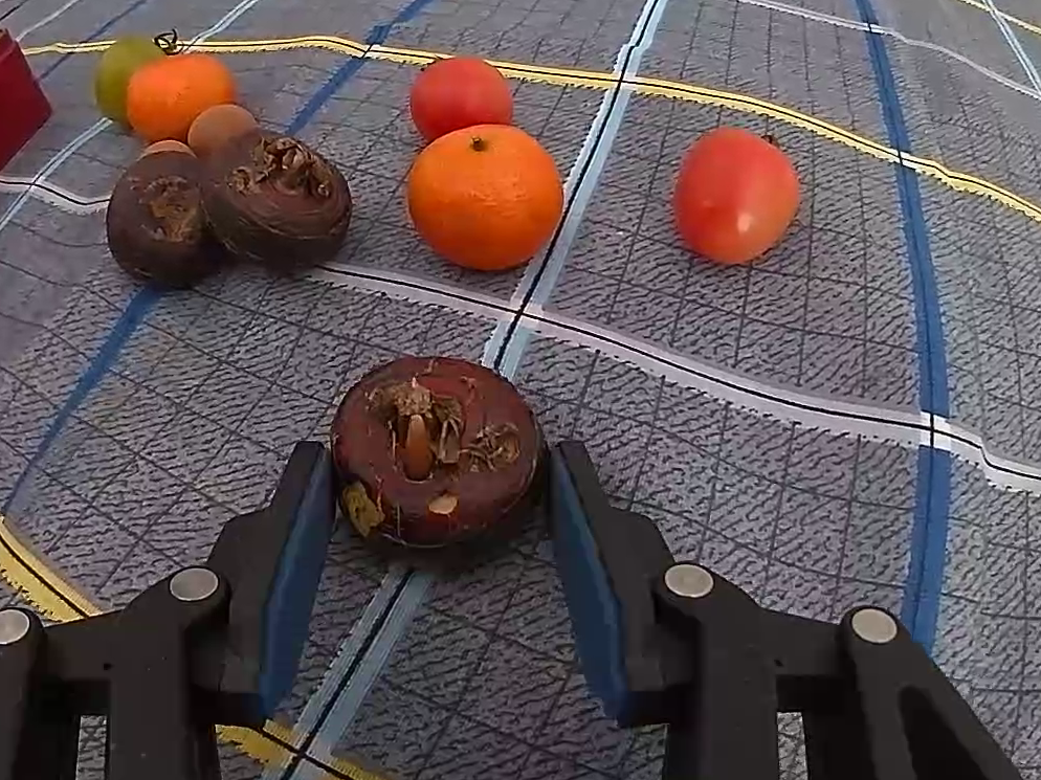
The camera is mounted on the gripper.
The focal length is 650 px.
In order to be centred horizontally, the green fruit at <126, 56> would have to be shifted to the right.
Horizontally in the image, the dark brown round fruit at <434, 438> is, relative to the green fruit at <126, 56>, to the right.
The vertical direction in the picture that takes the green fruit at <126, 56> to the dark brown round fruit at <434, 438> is down.
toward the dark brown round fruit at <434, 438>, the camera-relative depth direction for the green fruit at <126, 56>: closer
